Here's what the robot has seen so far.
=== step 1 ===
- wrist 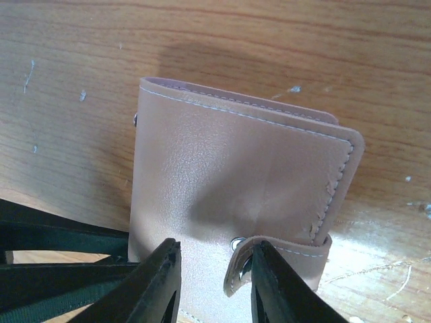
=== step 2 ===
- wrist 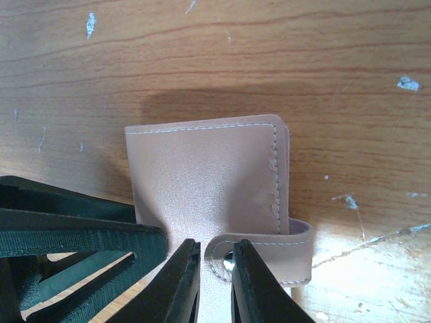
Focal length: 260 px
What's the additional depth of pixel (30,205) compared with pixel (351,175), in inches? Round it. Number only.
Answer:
1
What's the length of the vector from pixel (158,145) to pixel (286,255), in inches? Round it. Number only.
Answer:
3
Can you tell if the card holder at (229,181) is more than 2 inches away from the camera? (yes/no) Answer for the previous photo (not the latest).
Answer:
yes
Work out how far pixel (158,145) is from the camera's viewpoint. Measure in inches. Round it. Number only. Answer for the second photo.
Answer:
4
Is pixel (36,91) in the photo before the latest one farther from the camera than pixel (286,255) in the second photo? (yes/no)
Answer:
yes
